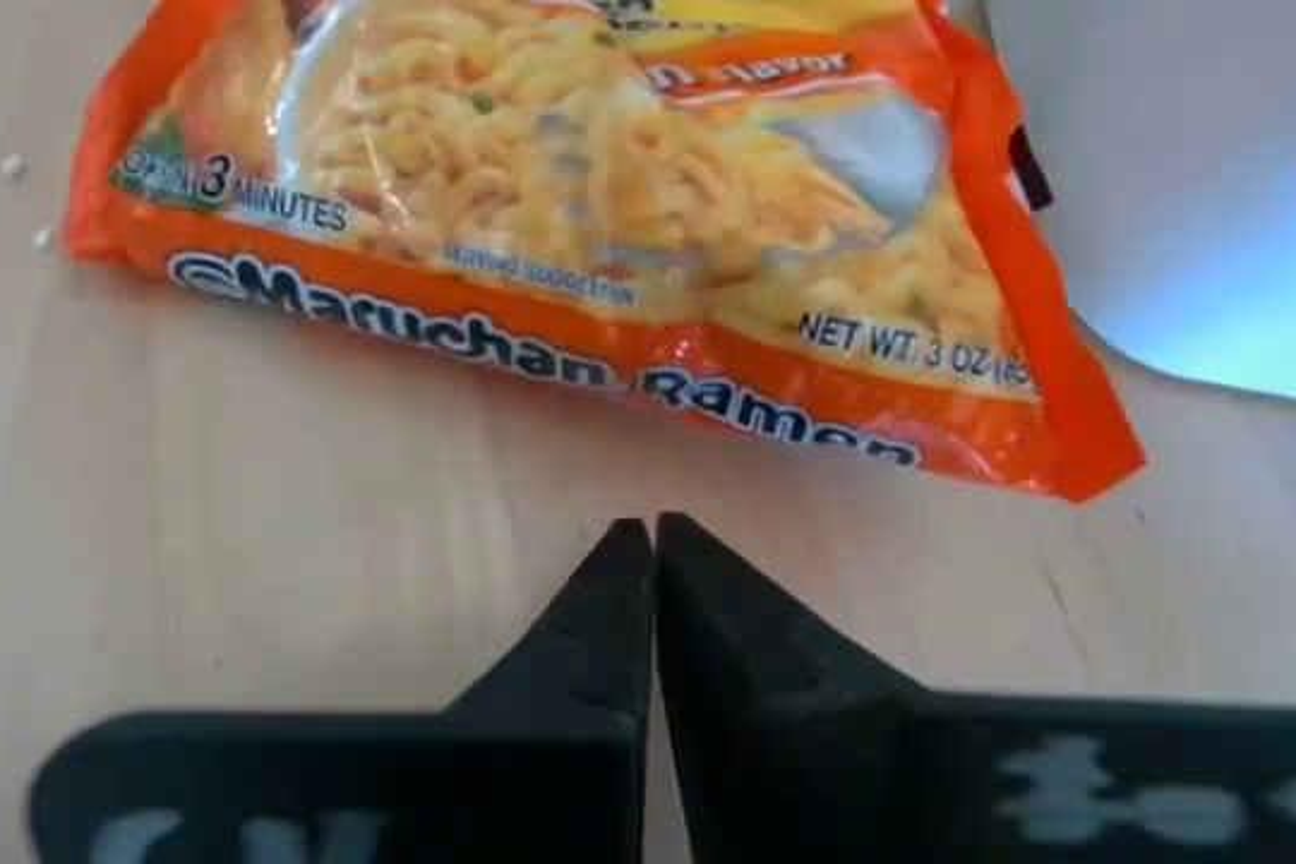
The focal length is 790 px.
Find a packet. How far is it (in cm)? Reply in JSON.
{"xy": [594, 217], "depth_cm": 9.9}
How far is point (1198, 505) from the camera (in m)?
0.13
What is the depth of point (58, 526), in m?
0.10
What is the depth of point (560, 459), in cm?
11.6
